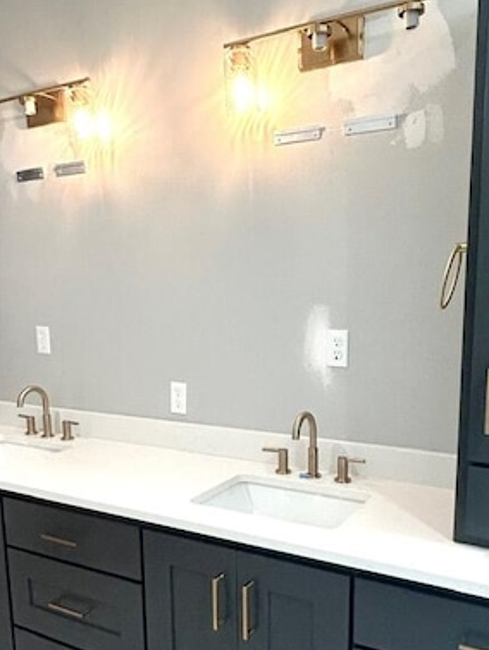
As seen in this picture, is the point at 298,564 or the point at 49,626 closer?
the point at 298,564

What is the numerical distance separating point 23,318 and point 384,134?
1622 mm

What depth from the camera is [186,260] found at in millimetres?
2135

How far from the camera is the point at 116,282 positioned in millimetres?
2305

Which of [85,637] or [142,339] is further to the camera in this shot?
[142,339]

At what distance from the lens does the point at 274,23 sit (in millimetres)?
1941

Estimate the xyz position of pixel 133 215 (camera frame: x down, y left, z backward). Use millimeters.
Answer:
(-369, 393, -2243)

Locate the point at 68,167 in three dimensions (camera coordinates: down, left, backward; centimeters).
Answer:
(-56, 65, -237)

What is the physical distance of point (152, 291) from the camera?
87.4 inches

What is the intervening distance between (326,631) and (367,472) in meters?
0.60

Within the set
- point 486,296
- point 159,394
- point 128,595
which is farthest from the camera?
point 159,394

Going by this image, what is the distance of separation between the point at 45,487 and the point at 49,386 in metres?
0.85

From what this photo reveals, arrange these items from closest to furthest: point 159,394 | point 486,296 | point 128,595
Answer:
1. point 486,296
2. point 128,595
3. point 159,394

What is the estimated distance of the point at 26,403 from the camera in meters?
2.58

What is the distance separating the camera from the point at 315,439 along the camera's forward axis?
1.82 m

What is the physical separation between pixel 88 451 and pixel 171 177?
1.00 metres

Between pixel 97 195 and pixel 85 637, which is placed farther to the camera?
pixel 97 195

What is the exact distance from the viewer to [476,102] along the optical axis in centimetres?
124

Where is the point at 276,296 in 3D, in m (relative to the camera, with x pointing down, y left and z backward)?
(-0.08, -0.10, -1.97)

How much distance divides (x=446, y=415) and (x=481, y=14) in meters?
0.97

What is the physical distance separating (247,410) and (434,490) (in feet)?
2.18

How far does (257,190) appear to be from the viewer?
78.0 inches

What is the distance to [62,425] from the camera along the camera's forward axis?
240 cm
